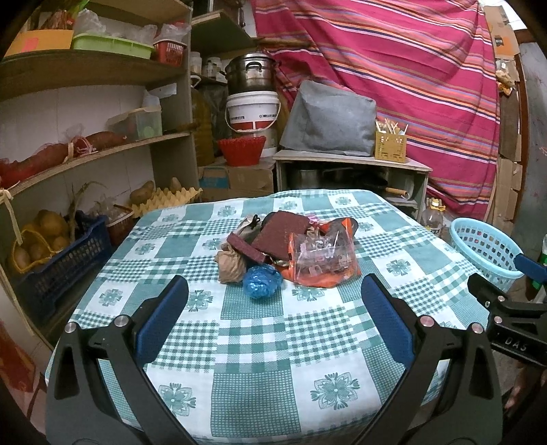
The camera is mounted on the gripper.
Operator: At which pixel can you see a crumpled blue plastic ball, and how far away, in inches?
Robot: (262, 281), 9.8in
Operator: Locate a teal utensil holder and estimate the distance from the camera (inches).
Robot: I can't answer that: there isn't a teal utensil holder in the photo.
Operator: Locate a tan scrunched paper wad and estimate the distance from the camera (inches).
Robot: (231, 265), 10.8in
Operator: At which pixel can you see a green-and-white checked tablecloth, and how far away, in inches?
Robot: (274, 342), 8.1in
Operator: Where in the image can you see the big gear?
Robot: This image doesn't seem to have a big gear in it.
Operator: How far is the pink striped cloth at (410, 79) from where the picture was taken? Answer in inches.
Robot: 34.8in
